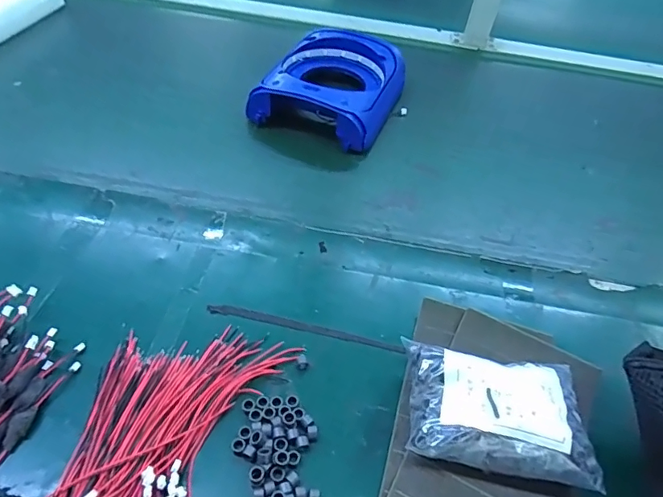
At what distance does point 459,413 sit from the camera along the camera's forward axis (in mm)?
341

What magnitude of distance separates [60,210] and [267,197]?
0.21 metres

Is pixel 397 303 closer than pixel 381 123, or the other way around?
pixel 397 303

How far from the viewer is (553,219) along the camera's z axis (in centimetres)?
59.0

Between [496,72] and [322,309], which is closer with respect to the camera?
[322,309]

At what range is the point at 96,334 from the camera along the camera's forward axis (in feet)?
1.33

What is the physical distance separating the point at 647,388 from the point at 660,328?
14.9 centimetres

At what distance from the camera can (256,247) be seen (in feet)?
1.61

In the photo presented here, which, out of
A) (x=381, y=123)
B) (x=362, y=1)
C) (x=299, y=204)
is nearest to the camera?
(x=299, y=204)

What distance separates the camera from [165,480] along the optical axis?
0.32 m

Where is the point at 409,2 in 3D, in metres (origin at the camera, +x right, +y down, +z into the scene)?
(0.190, -0.596, 1.174)

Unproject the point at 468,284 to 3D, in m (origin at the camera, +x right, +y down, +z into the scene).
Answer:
(0.137, 0.036, 0.484)

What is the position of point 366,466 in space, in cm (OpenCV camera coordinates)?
(2.6, 16.1, 35.6)

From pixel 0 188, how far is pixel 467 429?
51.8 cm

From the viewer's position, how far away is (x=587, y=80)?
31.46 inches

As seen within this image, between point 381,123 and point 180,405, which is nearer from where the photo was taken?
point 180,405

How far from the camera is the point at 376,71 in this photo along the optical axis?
2.259 feet

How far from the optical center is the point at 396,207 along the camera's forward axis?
55.8 centimetres

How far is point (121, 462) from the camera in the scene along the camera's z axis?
0.33m

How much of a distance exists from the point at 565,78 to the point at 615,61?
4.03 inches

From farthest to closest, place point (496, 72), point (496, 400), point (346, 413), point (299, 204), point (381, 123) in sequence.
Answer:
point (496, 72), point (381, 123), point (299, 204), point (346, 413), point (496, 400)

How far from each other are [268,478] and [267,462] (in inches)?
0.41

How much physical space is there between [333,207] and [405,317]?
163 mm
